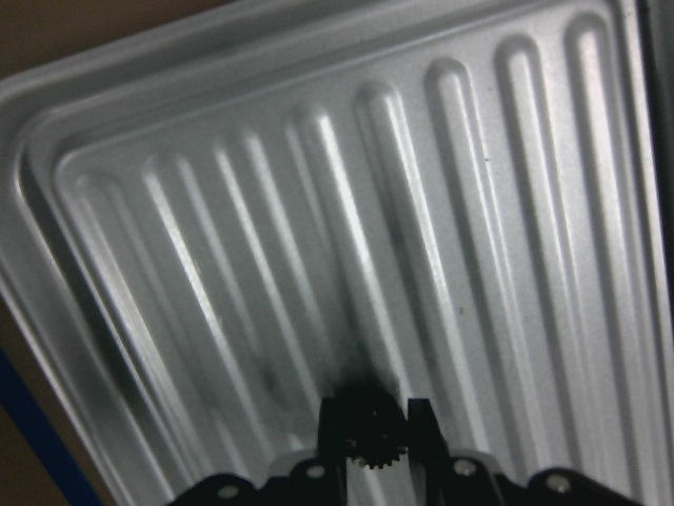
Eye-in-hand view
Operator: the depth at the tray at (211, 211)? Use millimeters. No need to be exact. Use a full sentence.
Robot: In this image, the depth of the tray at (211, 211) is roughly 139 mm.
Operator: Find the depth of the point at (646, 207). Use millimeters. No need to be exact. Use a full sentence.
Robot: The camera sees the point at (646, 207) at a depth of 150 mm.
Operator: which one is more distant the point at (73, 38) or the point at (14, 438)
Use a full sentence.
Robot: Of the point at (73, 38) and the point at (14, 438), the one with the larger depth is the point at (14, 438).
Operator: What distance separates the point at (528, 271) from the camera? Use millimeters. No need to be exact. Tell me briefly.
Robot: The point at (528, 271) is at a depth of 152 mm.
Operator: The point at (104, 431) — depth? Use millimeters. No need to be exact. Answer in a sentence.
Robot: The distance between the camera and the point at (104, 431) comes out to 150 mm.
Operator: Find the depth of the point at (653, 148). Use millimeters. No need to be exact. Tell me briefly.
Robot: The point at (653, 148) sits 145 mm from the camera.
Operator: I want to know how far the point at (136, 361) is from the camera. Use millimeters. No need to be exact. Use a full sentence.
Robot: From the lens, the point at (136, 361) is about 149 mm away.
Operator: Next, the distance between the point at (73, 38) and the tray at (211, 211). Use millimeters. No need to be exact. Use a full sentence.
Robot: The distance from the point at (73, 38) to the tray at (211, 211) is 55 mm.
